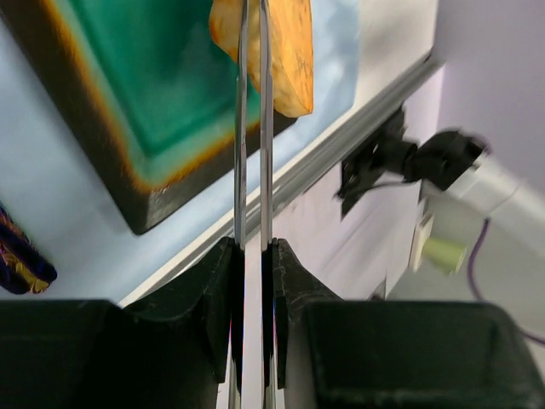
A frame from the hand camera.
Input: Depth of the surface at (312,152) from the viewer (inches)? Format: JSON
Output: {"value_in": 17.1}
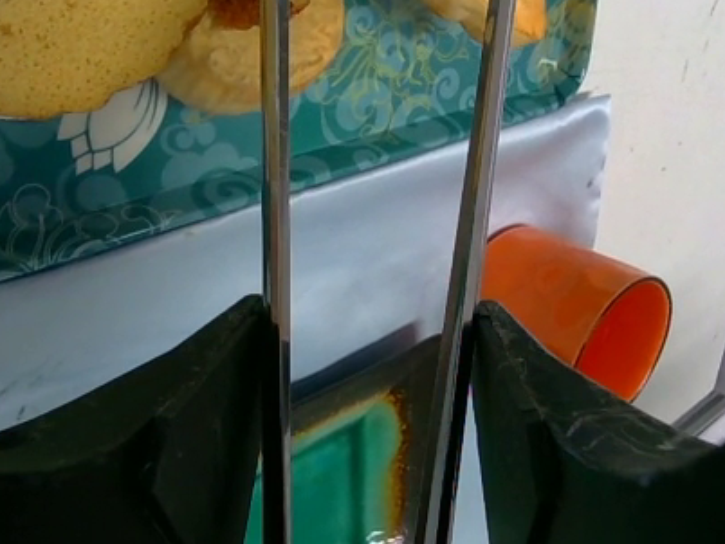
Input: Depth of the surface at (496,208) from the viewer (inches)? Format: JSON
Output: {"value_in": 14.6}
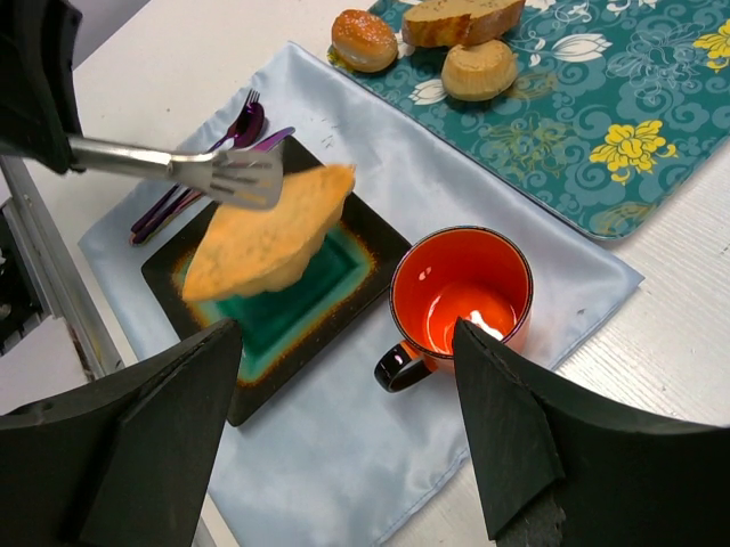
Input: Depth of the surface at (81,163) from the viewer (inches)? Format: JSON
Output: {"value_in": 13.3}
